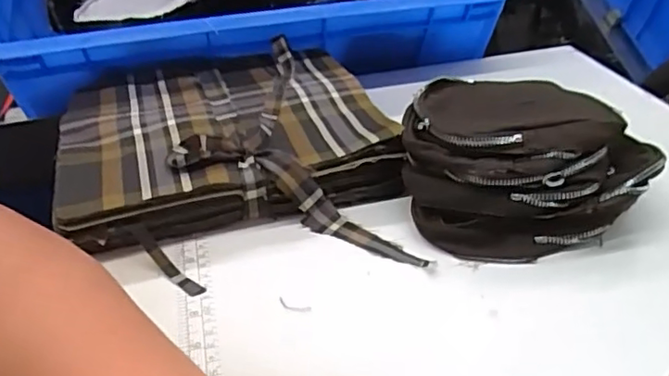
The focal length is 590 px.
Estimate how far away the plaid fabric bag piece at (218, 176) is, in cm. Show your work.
Edges: (55, 160), (404, 160)
Real size ≈ 28.2 cm
Size in the image = 404 − 55 = 349 px
Distance from the camera = focal length × real size / size in the image = 590 × 28.2 / 349 = 47.7 cm
